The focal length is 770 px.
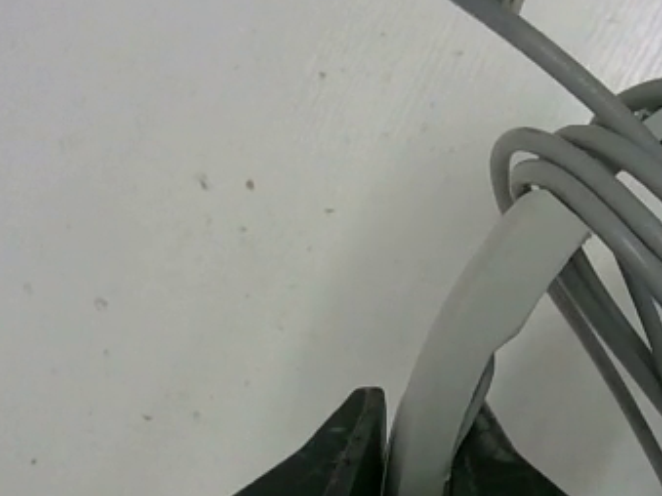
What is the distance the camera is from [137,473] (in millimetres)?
428

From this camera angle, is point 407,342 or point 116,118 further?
point 116,118

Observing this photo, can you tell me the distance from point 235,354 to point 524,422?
15.8cm

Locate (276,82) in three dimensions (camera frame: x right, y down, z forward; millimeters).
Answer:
(-28, -88, 429)

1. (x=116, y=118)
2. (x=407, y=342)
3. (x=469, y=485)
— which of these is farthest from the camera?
(x=116, y=118)

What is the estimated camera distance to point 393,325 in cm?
39.6

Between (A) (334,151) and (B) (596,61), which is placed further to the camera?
(A) (334,151)

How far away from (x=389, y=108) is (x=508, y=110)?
6.3 cm

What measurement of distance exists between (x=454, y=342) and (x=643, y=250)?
0.030m

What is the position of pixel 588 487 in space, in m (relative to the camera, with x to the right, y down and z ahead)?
(0.128, 0.119, 0.359)

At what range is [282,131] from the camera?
42.5cm

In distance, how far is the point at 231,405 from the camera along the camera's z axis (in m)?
0.417

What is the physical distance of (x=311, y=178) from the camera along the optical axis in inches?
16.44

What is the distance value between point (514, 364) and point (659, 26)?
18.5 centimetres

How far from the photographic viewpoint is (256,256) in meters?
0.422

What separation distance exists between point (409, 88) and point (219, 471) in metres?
0.227

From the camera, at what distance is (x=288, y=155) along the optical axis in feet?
1.387

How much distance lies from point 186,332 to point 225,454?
0.226 feet

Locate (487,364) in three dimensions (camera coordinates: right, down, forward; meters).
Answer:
(0.022, 0.017, 0.107)

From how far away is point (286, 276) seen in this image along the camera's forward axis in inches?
16.37

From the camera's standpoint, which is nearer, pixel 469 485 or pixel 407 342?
pixel 469 485

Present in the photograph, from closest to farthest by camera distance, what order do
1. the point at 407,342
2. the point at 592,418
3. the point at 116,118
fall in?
the point at 592,418 → the point at 407,342 → the point at 116,118

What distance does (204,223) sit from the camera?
432 mm
